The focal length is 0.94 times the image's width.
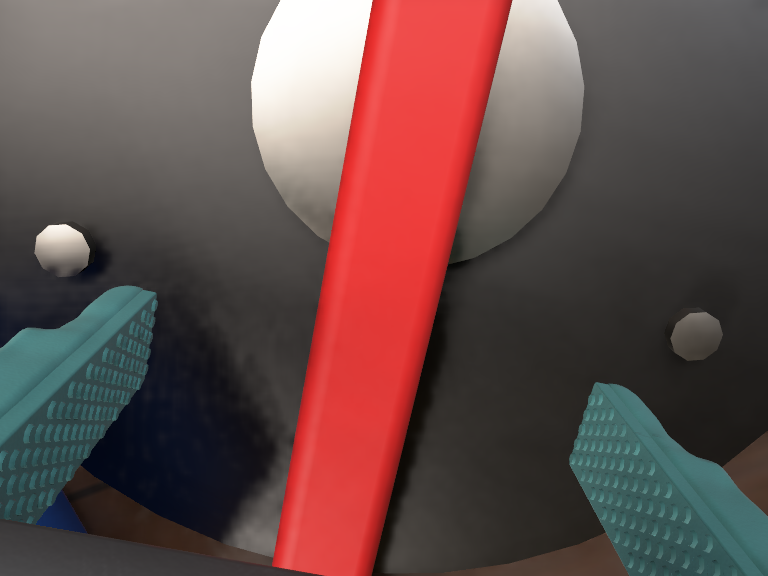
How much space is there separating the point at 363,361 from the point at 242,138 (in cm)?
7.2

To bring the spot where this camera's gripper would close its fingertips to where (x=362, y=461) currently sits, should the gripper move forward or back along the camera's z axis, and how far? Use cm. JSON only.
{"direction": "forward", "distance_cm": 3.2}

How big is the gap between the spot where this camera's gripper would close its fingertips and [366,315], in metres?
0.02

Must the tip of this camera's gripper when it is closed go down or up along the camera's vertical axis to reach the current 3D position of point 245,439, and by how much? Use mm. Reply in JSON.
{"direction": "down", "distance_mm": 25}

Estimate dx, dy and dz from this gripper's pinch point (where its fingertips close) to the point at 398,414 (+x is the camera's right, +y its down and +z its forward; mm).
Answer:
(7, 13, 27)

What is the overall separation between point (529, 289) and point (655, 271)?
0.127 feet

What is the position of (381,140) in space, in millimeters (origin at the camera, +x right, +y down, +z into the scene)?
(-1, -37, 180)

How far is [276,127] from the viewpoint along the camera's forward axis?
19.6 cm

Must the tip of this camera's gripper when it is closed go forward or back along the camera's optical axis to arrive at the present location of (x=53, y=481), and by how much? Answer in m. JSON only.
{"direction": "back", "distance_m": 0.059}

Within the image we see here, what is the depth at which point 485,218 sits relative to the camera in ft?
0.67

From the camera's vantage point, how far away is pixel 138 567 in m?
0.07

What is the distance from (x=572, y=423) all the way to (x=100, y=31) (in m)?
0.18

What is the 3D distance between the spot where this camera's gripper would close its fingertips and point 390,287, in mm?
27

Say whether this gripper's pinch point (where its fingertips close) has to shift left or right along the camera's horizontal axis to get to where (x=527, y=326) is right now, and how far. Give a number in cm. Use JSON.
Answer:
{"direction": "right", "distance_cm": 4.8}

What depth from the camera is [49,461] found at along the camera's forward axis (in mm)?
121

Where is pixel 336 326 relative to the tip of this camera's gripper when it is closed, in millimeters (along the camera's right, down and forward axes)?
(-10, -13, 16)

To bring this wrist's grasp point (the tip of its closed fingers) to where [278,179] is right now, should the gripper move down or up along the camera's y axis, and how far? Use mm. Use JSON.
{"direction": "up", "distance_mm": 53}

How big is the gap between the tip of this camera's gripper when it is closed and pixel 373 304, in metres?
0.02

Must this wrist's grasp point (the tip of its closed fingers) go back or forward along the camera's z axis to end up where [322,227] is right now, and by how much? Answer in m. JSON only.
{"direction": "forward", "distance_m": 0.020}

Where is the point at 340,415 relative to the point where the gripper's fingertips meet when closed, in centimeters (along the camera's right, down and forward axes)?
(-0.9, 1.3, 2.6)
